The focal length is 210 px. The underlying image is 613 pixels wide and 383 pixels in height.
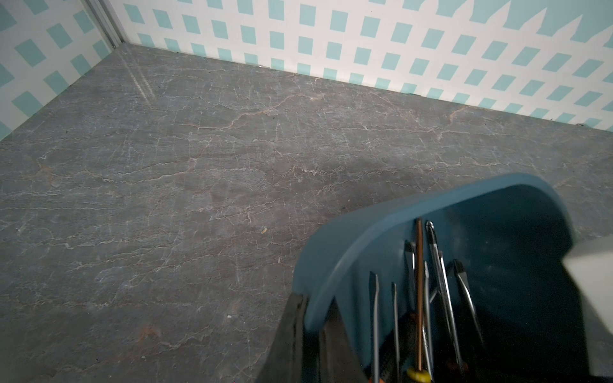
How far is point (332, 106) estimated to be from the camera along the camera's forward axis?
1.315ft

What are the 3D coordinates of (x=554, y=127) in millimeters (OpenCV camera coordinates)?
(500, -112, 433)

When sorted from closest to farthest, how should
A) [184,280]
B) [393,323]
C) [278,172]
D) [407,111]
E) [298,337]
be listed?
[298,337] < [393,323] < [184,280] < [278,172] < [407,111]

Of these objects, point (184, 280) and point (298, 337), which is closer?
point (298, 337)

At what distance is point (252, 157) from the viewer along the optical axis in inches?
12.64

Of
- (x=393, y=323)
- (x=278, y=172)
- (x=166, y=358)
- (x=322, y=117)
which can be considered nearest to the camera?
(x=393, y=323)

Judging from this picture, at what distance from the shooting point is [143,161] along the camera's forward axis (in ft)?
0.978

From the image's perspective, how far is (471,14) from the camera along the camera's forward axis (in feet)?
1.172

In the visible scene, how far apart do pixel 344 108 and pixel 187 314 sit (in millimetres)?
368

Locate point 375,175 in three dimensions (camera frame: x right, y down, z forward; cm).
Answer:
(10.2, -1.5, 32.5)

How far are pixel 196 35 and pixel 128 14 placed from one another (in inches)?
5.45

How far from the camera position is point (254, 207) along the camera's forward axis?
279 millimetres

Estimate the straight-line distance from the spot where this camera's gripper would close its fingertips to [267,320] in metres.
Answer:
0.147

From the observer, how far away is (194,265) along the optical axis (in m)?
0.235

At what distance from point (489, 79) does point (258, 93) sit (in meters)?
0.460

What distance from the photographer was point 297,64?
0.465 meters

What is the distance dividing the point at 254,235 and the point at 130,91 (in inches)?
13.44

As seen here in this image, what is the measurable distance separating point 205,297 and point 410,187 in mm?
297

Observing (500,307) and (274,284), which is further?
(274,284)

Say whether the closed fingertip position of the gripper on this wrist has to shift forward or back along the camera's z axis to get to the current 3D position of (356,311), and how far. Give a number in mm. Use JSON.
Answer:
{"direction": "forward", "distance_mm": 57}

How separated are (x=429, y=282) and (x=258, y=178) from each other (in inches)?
8.96

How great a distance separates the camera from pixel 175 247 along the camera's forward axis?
24.3 centimetres

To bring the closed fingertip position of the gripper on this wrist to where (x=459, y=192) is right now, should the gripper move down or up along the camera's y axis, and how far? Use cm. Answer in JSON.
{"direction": "up", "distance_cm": 4.8}

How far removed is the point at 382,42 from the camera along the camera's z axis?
40.8 cm

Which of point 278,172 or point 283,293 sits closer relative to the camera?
point 283,293

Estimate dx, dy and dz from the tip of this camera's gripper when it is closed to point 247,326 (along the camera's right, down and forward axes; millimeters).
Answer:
(-60, 79, 115)

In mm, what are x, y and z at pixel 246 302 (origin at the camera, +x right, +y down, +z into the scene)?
(-64, 113, 222)
